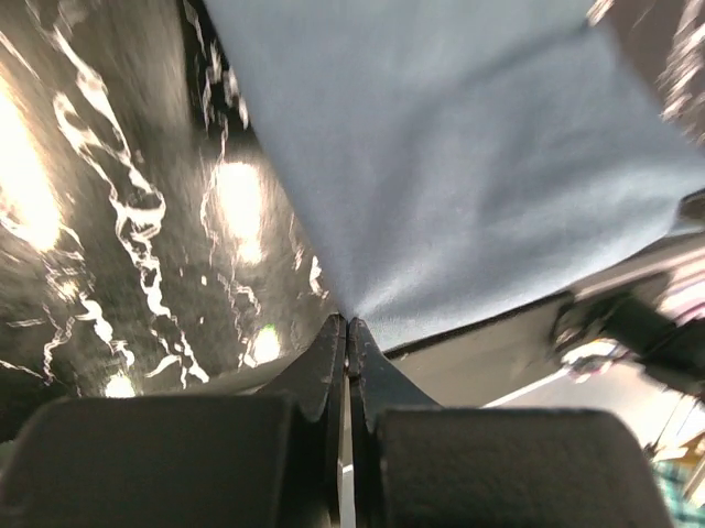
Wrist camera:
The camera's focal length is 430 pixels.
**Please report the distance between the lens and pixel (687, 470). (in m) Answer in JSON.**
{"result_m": 1.175}

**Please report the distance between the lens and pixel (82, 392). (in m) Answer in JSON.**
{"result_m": 0.272}

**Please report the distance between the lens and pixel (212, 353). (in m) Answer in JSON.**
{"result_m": 0.302}

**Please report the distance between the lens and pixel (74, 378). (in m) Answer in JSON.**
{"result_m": 0.265}

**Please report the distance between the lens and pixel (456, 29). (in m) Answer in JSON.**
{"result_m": 0.264}

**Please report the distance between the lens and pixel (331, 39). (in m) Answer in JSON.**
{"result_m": 0.233}

